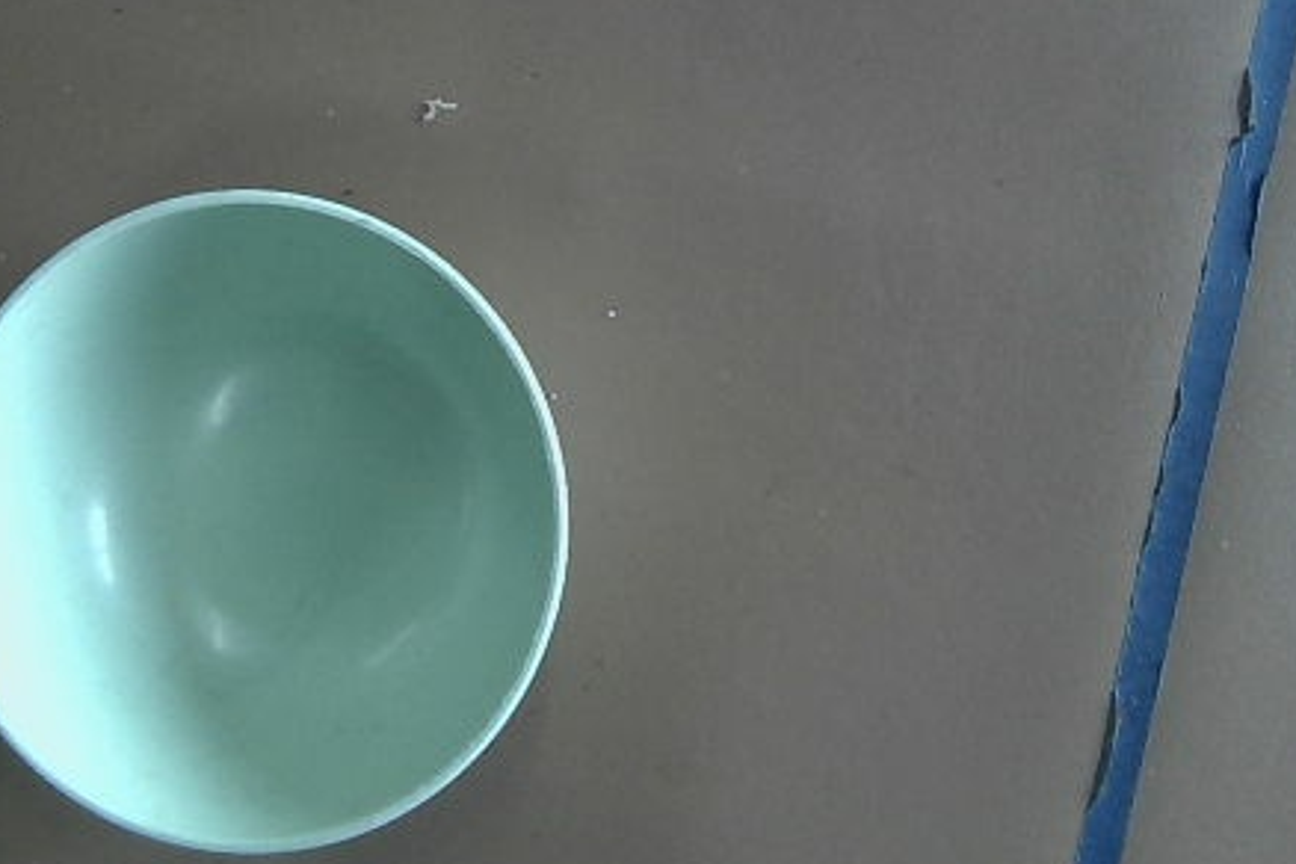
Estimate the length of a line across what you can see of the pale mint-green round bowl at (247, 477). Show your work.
Physical span ~ 13.5 cm
Edge pixels: (247, 190), (247, 850)
Span in pixels = 850 - 190 = 660 px
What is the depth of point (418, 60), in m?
0.339
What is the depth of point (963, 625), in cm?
32.3
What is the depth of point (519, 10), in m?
0.337
